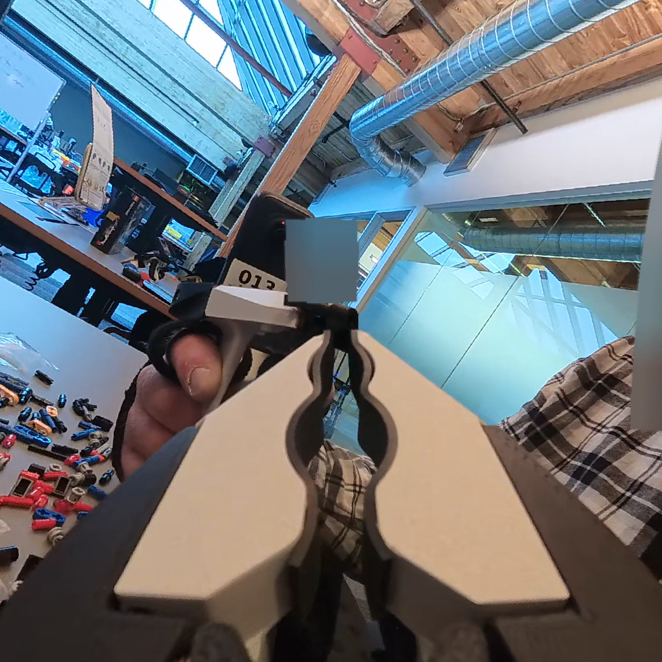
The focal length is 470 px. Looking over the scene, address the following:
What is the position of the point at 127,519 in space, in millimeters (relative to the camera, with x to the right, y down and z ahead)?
(-32, 31, 73)

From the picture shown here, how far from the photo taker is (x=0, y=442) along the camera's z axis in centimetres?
28.7

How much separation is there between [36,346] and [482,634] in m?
0.517

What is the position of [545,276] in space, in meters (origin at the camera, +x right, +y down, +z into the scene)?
(1.527, -0.361, 3.313)

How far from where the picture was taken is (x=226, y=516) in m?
0.073

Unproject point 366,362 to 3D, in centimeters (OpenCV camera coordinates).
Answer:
(0.9, 0.9, 11.6)

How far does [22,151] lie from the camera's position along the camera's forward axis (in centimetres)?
461.6

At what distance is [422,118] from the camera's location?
439.1cm

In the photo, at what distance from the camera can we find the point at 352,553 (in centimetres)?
34.4

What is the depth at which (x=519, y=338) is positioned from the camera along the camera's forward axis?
3.018m

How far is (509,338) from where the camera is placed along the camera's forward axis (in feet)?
10.062

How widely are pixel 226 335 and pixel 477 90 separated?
4.760m

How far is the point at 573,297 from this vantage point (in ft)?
10.240

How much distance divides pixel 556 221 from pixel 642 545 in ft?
12.840

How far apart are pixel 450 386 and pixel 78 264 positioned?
2313mm

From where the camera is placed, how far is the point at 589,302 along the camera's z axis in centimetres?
306.4
